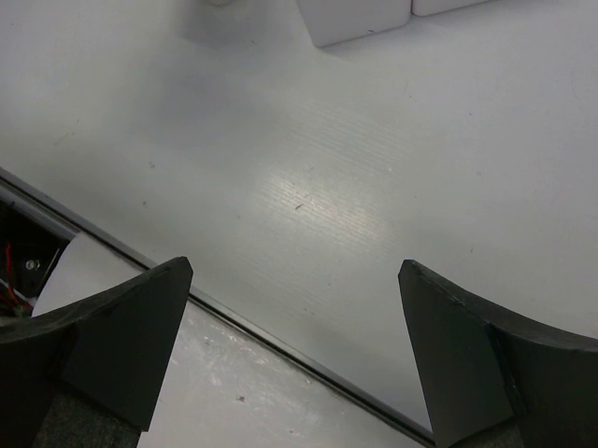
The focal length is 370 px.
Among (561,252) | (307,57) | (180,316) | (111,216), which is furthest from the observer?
(111,216)

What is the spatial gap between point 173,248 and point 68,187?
154 mm

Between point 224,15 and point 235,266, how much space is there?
26.3cm

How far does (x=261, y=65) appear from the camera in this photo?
1.178ft

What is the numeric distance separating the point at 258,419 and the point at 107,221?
0.798 feet

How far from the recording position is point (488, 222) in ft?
0.928

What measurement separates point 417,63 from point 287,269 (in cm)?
21.2

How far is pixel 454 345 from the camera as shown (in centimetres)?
9.4

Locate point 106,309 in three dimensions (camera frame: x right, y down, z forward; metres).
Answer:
(-0.050, 0.022, 0.091)

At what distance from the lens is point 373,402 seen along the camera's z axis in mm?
282

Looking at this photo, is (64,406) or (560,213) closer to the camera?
(64,406)

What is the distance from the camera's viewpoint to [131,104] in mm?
392

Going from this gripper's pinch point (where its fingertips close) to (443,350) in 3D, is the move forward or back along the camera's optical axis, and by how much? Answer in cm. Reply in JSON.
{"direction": "back", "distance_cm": 4.8}

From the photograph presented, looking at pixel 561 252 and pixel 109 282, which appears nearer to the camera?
pixel 561 252

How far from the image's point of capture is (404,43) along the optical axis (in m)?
0.326

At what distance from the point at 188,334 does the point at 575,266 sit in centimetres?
31.4

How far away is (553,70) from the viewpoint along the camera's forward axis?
29.0 cm

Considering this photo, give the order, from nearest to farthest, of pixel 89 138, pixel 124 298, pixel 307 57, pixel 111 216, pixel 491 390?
1. pixel 491 390
2. pixel 124 298
3. pixel 307 57
4. pixel 111 216
5. pixel 89 138

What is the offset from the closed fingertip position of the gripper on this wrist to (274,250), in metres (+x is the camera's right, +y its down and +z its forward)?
(-0.023, 0.007, 0.174)

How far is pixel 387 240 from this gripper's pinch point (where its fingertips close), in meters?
0.167

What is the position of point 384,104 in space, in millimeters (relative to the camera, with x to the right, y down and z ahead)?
(68, -103, 321)

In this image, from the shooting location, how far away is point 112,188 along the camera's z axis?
380 mm

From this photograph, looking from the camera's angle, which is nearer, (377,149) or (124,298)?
(124,298)

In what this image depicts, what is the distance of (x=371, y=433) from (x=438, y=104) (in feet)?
0.883

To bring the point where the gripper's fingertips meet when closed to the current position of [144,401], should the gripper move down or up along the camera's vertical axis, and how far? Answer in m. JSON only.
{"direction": "down", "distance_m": 0.036}

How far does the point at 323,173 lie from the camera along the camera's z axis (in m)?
0.324

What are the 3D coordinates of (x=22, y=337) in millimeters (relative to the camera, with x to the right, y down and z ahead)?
(-55, 23, 70)
